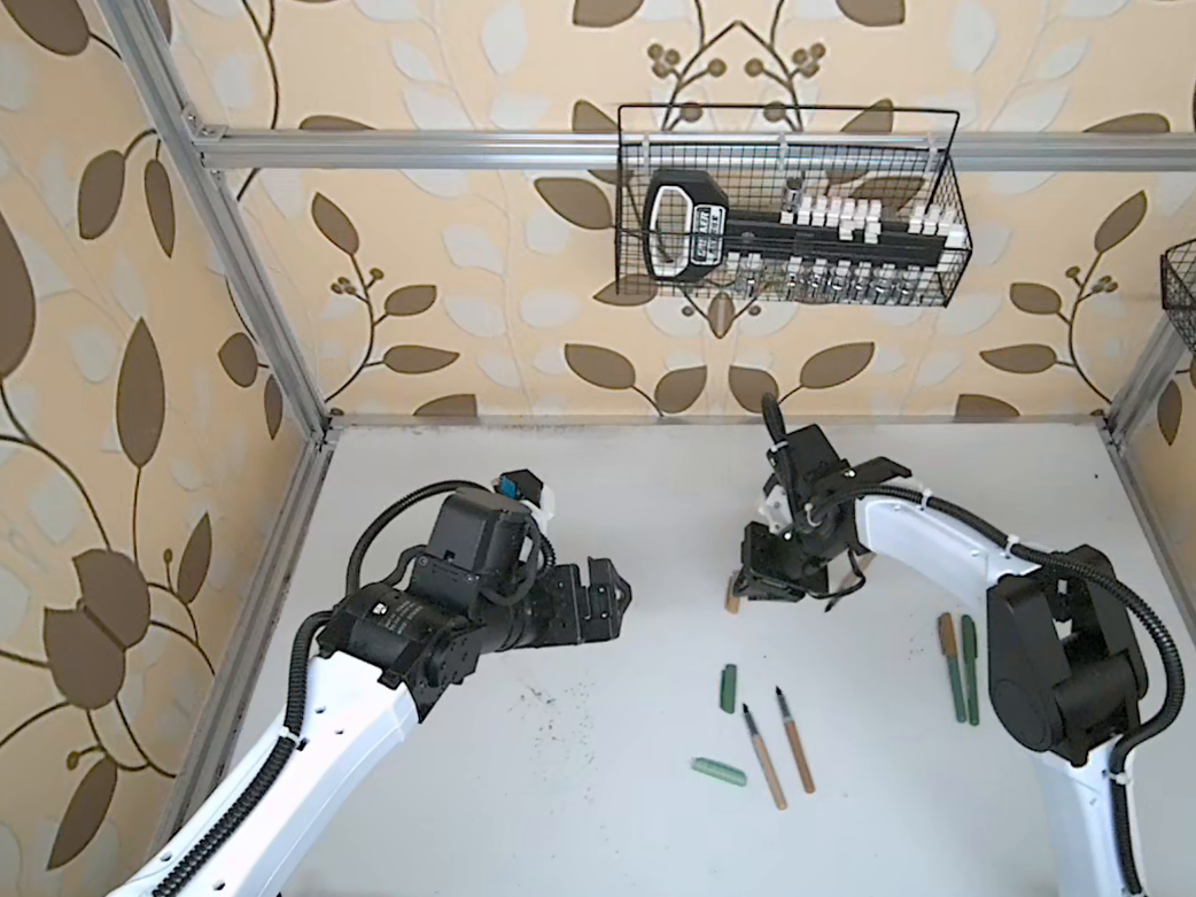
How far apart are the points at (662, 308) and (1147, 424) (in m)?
0.72
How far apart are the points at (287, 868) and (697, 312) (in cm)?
85.4
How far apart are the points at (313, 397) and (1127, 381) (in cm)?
118.0
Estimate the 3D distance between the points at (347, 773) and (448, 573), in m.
0.15
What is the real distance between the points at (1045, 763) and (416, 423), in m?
0.97
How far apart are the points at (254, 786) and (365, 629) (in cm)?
11.1
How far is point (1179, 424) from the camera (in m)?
1.16
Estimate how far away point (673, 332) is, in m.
1.17
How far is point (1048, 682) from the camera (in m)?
0.57
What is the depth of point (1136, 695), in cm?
59.4
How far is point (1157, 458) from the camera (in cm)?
120.8
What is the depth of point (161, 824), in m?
0.93
